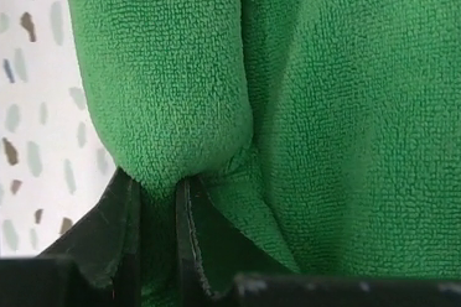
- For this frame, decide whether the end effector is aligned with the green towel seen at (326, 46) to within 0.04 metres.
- no
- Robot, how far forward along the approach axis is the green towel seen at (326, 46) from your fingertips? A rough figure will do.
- approx. 1 centimetre
